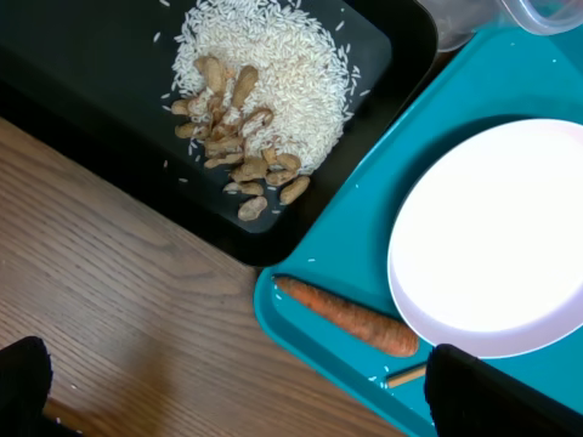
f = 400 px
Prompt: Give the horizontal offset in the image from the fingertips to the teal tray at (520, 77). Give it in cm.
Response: right: 19.5 cm

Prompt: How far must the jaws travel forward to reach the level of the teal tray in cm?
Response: roughly 21.7 cm

